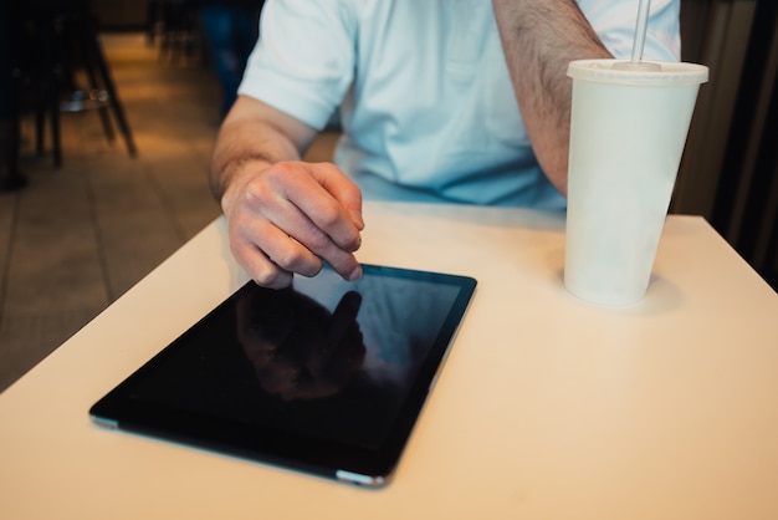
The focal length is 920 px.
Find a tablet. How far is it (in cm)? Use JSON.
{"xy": [302, 373], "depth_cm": 55.9}
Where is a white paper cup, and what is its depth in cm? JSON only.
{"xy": [622, 172], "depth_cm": 62.8}
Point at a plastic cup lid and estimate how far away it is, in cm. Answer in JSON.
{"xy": [638, 75], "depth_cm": 59.0}
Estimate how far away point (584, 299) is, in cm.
67.6
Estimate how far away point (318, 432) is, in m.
0.507
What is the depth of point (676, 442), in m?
0.521
